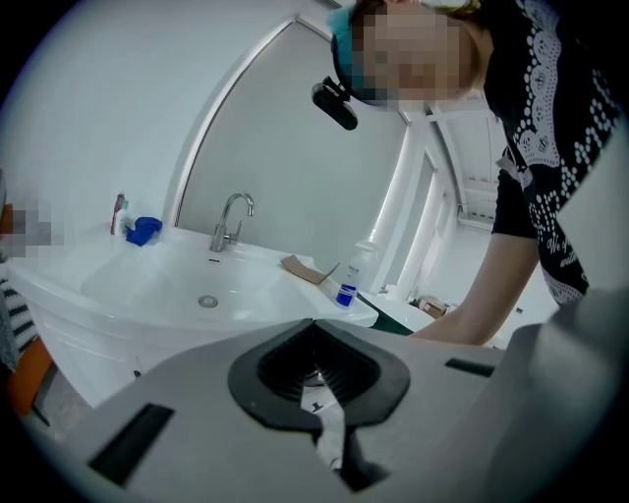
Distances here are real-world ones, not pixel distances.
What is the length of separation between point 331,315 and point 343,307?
8.7 centimetres

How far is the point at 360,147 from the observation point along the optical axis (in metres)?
1.04

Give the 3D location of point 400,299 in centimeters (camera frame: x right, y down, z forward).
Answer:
(145.2, 82.7, 216.8)

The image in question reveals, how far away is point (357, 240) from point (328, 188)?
581 mm

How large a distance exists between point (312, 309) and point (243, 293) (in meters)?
0.30

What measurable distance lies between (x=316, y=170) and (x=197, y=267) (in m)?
0.88

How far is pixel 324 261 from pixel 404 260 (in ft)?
5.30

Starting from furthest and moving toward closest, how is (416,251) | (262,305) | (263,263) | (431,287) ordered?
(431,287)
(416,251)
(263,263)
(262,305)

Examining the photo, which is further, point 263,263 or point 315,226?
point 315,226

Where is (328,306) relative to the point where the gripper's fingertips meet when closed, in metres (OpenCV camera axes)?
(0.047, 0.139, 0.370)

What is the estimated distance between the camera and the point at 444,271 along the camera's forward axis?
3.02 meters

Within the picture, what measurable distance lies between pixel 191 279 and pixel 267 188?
0.62 metres

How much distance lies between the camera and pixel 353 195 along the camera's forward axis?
3.816 ft

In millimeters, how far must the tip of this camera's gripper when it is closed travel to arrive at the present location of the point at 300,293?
429

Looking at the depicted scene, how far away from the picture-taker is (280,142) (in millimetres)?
746

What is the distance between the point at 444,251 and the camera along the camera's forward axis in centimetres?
273.1

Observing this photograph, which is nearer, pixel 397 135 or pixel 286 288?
pixel 286 288

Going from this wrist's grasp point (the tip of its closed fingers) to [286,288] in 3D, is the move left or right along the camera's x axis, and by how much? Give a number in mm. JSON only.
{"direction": "left", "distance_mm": 111}

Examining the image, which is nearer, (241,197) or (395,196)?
(241,197)

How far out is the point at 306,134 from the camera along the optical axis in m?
0.80

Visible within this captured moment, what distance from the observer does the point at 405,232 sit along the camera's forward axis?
1851mm

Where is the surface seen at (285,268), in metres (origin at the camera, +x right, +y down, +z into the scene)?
(-0.127, 0.092, 0.689)

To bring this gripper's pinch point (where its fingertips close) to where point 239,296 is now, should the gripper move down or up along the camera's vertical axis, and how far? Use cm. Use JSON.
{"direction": "down", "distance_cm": 13.2}

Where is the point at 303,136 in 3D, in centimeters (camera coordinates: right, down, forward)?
(-5.7, -71.0, 79.6)

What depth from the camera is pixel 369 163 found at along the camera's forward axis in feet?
3.75

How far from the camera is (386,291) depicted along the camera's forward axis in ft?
7.07

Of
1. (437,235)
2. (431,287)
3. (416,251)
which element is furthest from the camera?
(431,287)
